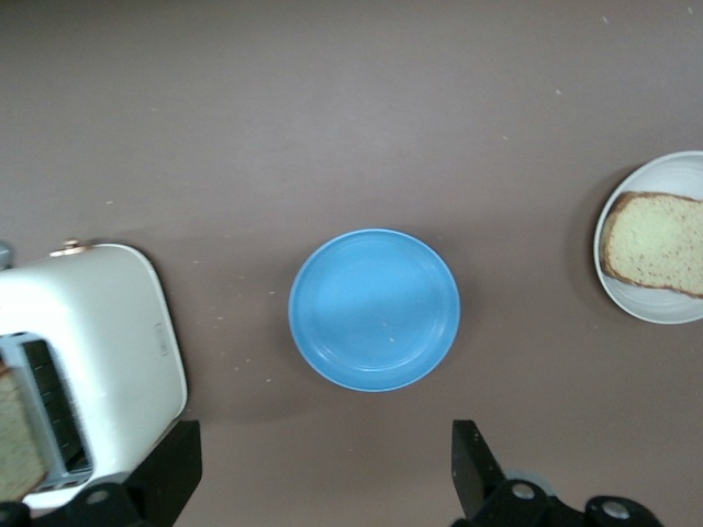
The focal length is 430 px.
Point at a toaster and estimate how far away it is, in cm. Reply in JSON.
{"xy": [89, 346], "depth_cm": 37.0}
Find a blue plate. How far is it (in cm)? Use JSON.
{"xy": [375, 310], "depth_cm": 51.3}
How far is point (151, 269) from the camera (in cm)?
49.2
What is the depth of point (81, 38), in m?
0.460
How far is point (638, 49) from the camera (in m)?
0.466
